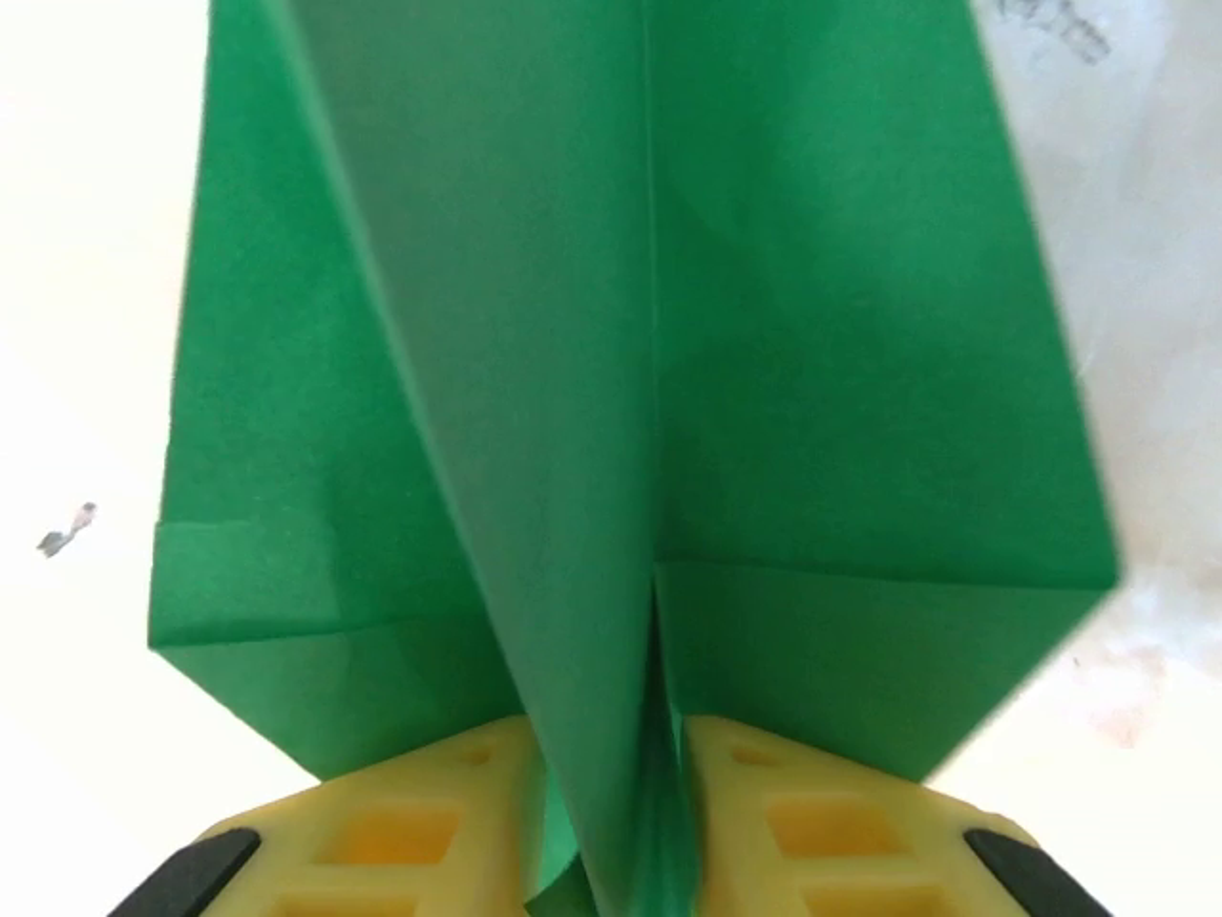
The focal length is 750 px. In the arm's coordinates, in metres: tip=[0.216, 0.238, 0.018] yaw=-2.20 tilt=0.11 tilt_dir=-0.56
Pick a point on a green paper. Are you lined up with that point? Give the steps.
Green paper: at (631, 195)
Spot straight below the gripper: (616, 750)
Gap right in the image ≈ 0.001 m
Gap up in the image ≈ 0.065 m
Image right, in the arm's axes = (cos(yaw), sin(yaw)) = (cos(-2.20), sin(-2.20)) = (-0.589, -0.808)
Image up, in the arm's axes = (-sin(yaw), cos(yaw)) = (0.808, -0.589)
Move = gap right * image right + gap up * image up = 0.001 * (-0.589, -0.808) + 0.065 * (0.808, -0.589) = (0.052, -0.039) m
Goal = tip + move = (0.216, 0.238) + (0.052, -0.039) = (0.268, 0.199) m
Distance to move = sqrt(0.052^2 + (-0.039)^2) = 0.065 m
Lined up (within 0.02 m)? 0.065 >= 0.02, so no
